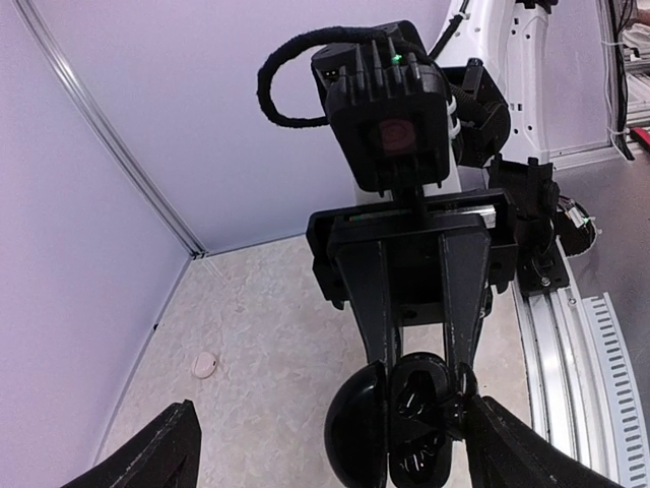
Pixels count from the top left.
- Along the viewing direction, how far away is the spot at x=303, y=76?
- Roughly 586 millimeters.
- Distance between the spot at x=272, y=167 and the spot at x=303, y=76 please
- Roughly 212 millimeters.
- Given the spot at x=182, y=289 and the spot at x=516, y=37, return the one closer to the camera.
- The spot at x=516, y=37.
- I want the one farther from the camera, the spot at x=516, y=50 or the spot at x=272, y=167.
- The spot at x=272, y=167.
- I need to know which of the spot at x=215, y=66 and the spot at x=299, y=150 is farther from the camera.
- The spot at x=299, y=150.
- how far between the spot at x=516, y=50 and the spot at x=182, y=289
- Roughly 788 millimeters.
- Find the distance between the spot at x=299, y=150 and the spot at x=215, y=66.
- Roughly 235 millimeters.
